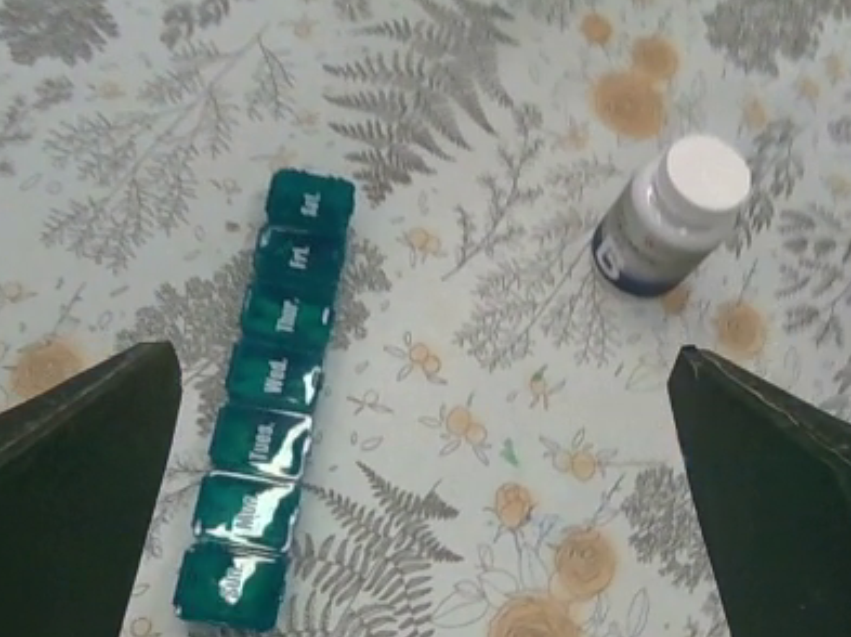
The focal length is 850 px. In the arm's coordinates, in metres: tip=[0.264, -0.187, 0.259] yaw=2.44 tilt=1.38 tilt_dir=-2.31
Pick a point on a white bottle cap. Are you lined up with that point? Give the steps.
White bottle cap: pixel (702, 174)
Where the gripper would land, going straight down: (331, 572)
Error right in the picture ≈ 0.141 m
Error up in the picture ≈ 0.152 m
Picture right, in the arm's axes = (cos(yaw), sin(yaw)) = (cos(2.44), sin(2.44)) = (-0.764, 0.645)
Picture up, in the arm's axes = (-sin(yaw), cos(yaw)) = (-0.645, -0.764)
Move = error right × picture right + error up × picture up = 0.141 × (-0.764, 0.645) + 0.152 × (-0.645, -0.764) = (-0.206, -0.025) m
Target = tip + move = (0.264, -0.187) + (-0.206, -0.025) = (0.058, -0.212) m
Distance to move = √((-0.206)² + (-0.025)²) = 0.208 m
Lined up (within 0.02 m)? 0.208 ≥ 0.02, so no
